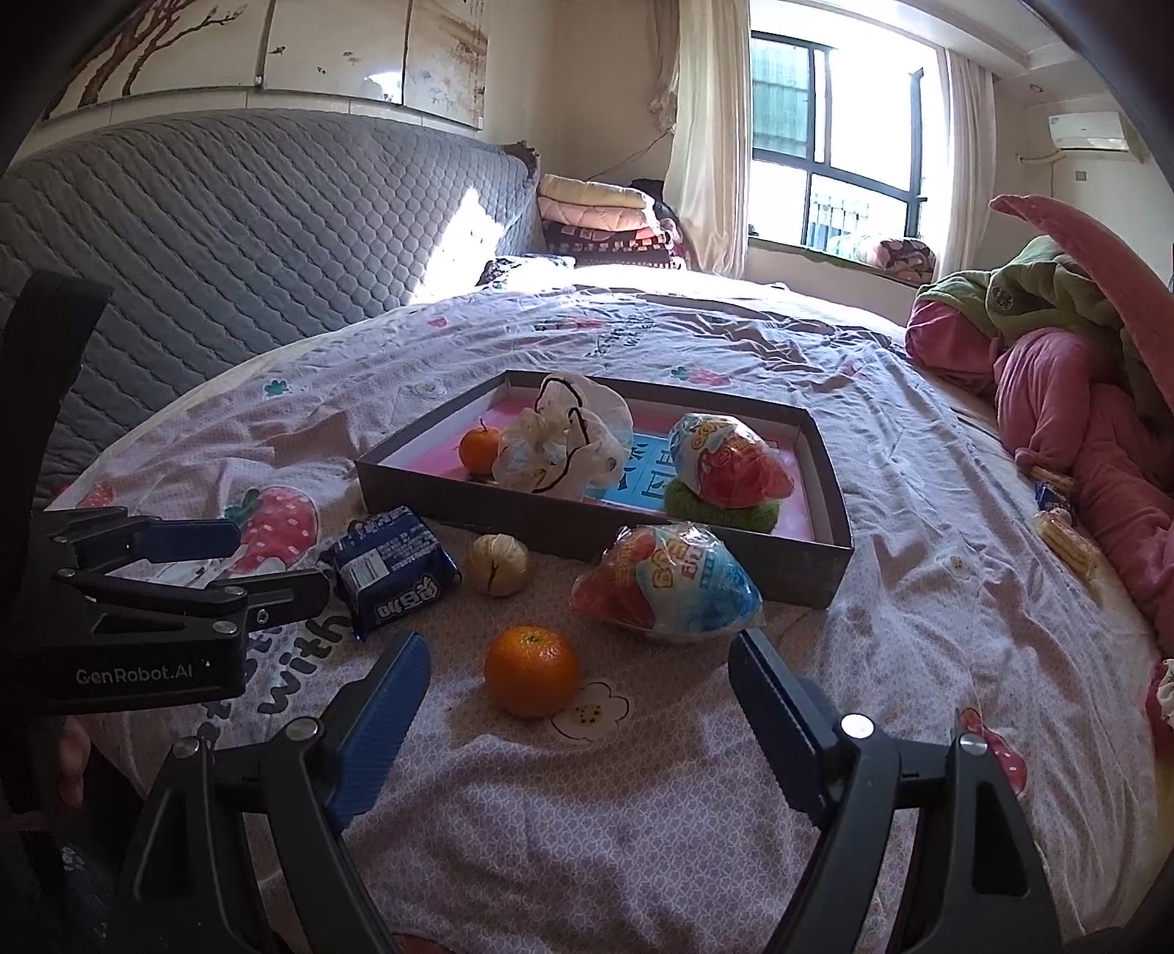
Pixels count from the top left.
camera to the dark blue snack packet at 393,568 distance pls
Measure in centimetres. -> 20.4 centimetres
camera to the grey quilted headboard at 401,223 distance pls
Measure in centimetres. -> 91.3 centimetres
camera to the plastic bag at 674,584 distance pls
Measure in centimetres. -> 16.9 centimetres
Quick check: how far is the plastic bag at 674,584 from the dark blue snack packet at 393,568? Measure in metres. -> 0.131 metres
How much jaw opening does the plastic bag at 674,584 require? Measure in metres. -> 0.069 metres
